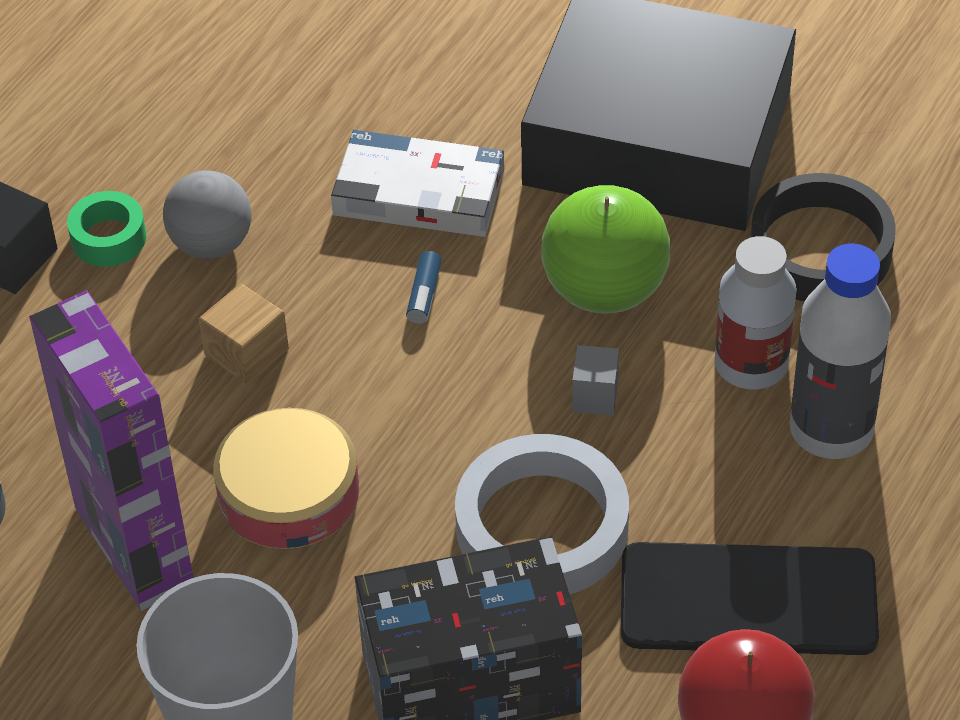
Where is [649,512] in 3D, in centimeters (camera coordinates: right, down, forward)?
(10.1, 9.1, 157.6)

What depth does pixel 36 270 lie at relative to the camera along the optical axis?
1.71 m

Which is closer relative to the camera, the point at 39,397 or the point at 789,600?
the point at 789,600

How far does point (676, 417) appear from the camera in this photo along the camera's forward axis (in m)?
1.62

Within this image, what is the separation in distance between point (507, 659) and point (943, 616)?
0.888 ft

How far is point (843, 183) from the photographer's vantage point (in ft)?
5.60

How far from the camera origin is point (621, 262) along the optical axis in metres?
1.62

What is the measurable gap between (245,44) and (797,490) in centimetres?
52.7

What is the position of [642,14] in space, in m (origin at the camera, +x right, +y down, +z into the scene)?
(0.108, -0.230, 1.760)

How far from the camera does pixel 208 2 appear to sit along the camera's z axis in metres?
1.86

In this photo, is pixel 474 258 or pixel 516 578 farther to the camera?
pixel 474 258

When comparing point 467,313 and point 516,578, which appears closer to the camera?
point 516,578

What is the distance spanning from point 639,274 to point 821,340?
151 mm

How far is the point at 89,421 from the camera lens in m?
1.42

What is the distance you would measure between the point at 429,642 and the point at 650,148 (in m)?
0.41

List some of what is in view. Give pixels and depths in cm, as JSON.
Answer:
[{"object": "box", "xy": [472, 637], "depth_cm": 142.7}]

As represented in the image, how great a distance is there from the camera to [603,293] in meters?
1.63

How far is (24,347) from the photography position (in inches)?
65.66
